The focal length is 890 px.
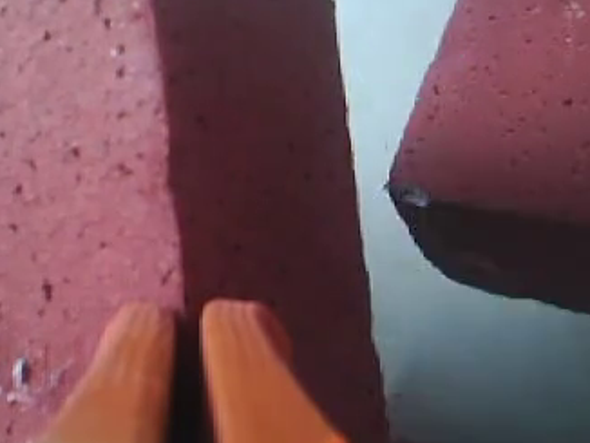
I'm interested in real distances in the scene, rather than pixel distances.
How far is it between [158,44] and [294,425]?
0.052 metres

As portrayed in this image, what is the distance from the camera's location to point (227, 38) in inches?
4.84

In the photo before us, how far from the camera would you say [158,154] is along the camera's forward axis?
114mm

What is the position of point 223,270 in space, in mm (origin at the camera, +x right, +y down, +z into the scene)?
(-10, 7, 120)

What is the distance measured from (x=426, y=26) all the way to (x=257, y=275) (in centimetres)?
22.3

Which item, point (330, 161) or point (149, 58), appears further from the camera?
point (330, 161)

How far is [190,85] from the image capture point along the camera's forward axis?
11.7 cm

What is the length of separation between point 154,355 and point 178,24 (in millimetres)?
44

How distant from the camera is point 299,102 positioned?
135 millimetres

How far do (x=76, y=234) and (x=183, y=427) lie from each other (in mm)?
32

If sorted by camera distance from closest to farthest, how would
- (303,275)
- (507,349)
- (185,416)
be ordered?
1. (185,416)
2. (303,275)
3. (507,349)

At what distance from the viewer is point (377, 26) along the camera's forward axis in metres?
0.335

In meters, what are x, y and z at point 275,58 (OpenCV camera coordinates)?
(-0.003, -0.024, 0.131)

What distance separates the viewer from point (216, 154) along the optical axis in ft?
0.393

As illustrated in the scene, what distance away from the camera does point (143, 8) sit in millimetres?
113

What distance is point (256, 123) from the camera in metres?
0.127

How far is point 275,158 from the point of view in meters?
0.130

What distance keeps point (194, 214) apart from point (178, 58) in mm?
21

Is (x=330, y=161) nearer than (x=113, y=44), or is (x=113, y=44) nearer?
(x=113, y=44)

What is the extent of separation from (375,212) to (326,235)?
195 millimetres

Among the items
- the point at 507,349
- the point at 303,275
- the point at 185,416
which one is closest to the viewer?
the point at 185,416

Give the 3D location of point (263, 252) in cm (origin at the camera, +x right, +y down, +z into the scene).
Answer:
(-0.4, 0.4, 12.6)
